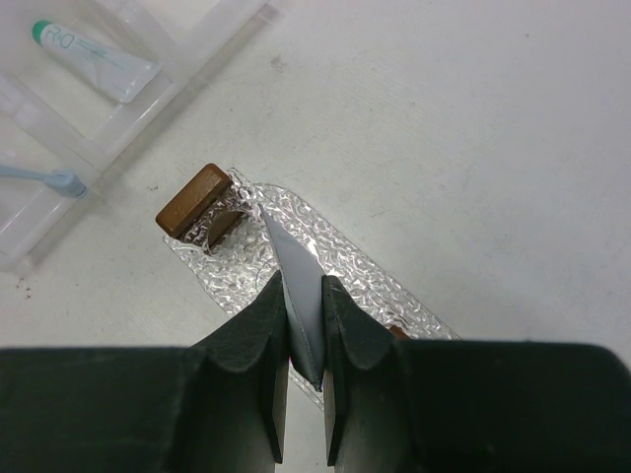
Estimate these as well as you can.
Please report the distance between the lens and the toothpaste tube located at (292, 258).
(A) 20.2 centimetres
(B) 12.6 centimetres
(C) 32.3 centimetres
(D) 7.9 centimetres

(B)

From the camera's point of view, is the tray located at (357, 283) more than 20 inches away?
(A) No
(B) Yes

(A)

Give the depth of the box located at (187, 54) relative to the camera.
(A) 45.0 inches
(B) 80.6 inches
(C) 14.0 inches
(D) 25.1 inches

(C)

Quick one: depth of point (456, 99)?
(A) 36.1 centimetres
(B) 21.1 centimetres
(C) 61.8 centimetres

(A)

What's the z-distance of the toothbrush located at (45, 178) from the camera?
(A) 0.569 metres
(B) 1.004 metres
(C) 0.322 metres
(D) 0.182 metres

(C)

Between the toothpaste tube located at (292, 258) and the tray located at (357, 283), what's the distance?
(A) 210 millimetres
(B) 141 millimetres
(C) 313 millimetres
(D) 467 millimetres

(A)

